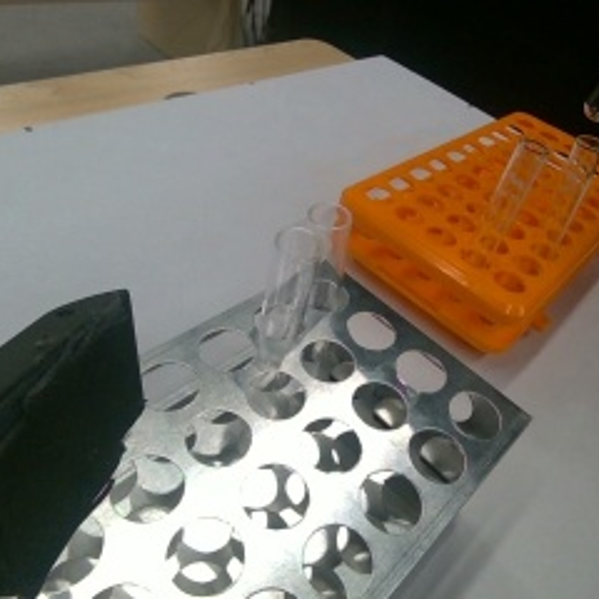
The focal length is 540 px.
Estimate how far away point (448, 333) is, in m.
0.314
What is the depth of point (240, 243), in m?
0.330
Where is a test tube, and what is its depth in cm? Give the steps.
Location: (298, 243)
Endpoints: (269, 366), (301, 225)
Size in pixels = √((301 - 269)² + (366 - 225)²) = 145 px
Actual size ≈ 4.8 cm
Depth = focal length · actual size / size in pixels = 540 · 4.8 / 145 = 17.9 cm
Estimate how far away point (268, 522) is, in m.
0.141
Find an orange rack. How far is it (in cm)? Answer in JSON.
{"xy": [418, 205], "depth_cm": 31.5}
